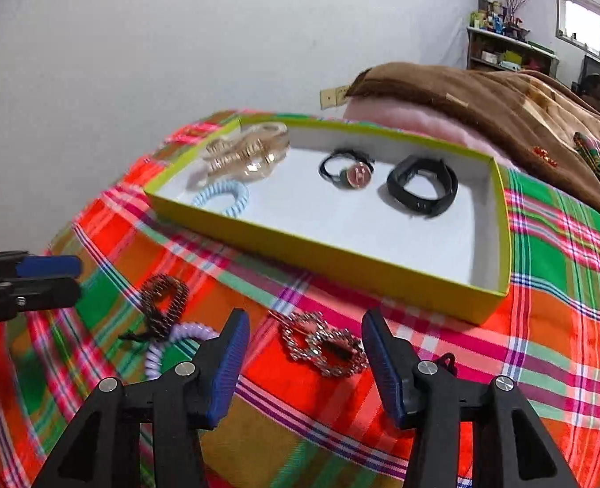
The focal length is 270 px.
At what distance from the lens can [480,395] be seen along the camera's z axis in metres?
0.061

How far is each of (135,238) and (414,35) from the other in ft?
5.536

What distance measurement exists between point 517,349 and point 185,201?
0.946 feet

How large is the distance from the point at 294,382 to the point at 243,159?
7.46 inches

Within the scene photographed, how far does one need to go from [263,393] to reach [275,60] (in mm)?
1076

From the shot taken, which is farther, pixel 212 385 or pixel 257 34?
pixel 257 34

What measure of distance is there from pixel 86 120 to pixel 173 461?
3.128 feet

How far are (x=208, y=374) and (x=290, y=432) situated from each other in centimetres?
6.3

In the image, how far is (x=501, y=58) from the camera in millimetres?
1275

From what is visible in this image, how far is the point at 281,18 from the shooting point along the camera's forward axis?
759mm

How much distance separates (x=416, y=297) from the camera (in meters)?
0.137

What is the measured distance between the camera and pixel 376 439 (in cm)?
9.9

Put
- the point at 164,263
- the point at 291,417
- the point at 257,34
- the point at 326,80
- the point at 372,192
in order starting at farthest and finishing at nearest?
the point at 326,80, the point at 257,34, the point at 372,192, the point at 164,263, the point at 291,417

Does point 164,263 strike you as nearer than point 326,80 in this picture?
Yes

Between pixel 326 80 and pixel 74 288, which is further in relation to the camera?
pixel 326 80

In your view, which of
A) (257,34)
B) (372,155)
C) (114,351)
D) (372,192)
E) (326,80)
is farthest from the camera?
(326,80)

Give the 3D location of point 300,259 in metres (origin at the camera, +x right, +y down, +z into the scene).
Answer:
(0.001, 0.009, 0.163)

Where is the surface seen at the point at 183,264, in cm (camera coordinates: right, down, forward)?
(-8.6, 1.5, 18.8)

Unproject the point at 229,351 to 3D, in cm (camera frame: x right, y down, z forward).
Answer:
(-2.5, 3.8, 8.8)

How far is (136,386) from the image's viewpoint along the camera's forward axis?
6.7cm

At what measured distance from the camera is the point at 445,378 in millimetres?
66

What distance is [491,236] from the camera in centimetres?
15.6

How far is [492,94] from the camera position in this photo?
374 millimetres
